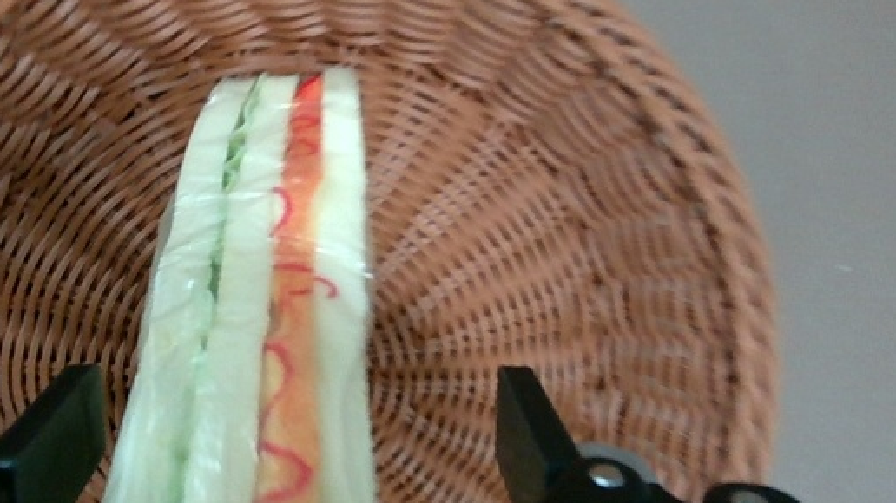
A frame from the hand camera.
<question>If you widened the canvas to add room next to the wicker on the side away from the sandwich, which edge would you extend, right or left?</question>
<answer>Right</answer>
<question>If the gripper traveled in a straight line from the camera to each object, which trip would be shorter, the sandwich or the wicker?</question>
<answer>The sandwich</answer>
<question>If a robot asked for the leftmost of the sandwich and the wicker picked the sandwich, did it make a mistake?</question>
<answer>No</answer>
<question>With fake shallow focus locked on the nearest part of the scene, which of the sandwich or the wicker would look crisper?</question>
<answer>The sandwich</answer>
